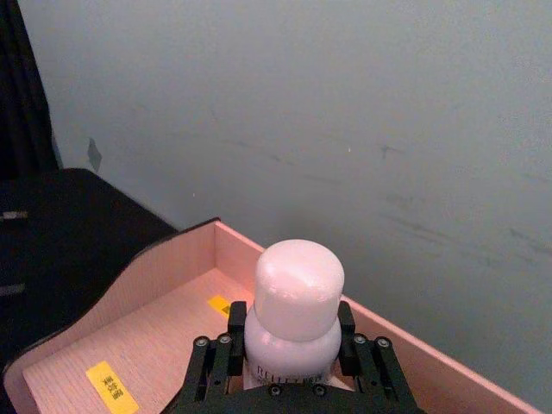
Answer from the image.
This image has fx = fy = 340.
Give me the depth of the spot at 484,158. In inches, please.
9.4 inches
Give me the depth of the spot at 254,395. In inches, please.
4.0 inches
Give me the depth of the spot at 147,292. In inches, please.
11.5 inches
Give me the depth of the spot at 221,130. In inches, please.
16.4 inches
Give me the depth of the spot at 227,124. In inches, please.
16.0 inches
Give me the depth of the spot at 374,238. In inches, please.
12.6 inches
